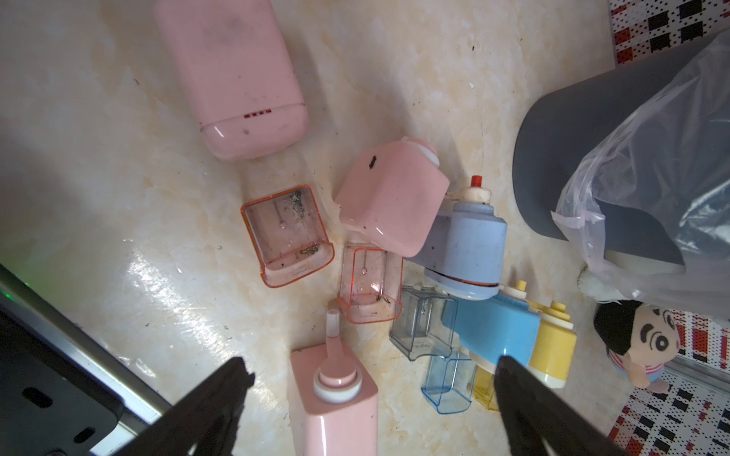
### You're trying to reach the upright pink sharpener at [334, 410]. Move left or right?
Left.

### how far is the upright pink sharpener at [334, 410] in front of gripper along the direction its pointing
4cm.

